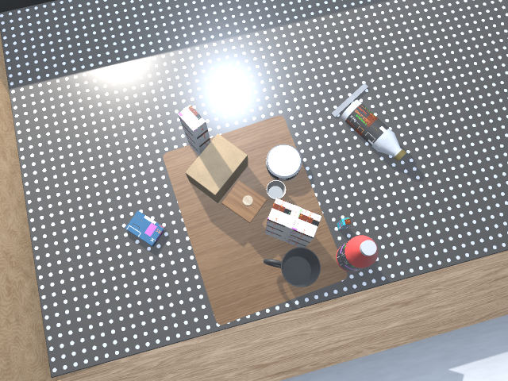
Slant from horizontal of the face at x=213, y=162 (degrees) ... 0 deg
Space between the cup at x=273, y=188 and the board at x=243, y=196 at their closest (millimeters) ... 8 mm
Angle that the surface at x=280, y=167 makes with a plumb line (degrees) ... 90 deg
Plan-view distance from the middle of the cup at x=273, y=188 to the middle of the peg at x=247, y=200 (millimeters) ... 70 mm
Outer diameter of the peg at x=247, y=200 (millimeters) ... 24 mm
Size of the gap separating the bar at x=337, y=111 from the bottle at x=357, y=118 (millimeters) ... 13 mm
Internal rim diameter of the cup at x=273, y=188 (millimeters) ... 43 mm
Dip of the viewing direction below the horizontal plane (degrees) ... 75 deg
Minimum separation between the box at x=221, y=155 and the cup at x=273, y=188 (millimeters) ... 71 mm
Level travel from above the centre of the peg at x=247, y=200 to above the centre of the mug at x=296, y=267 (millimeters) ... 197 mm
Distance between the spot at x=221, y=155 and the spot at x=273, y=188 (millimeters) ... 155 mm
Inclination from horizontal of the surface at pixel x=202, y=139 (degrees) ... 90 deg
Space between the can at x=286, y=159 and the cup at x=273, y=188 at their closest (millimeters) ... 9 mm
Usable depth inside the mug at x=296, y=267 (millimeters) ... 86 mm
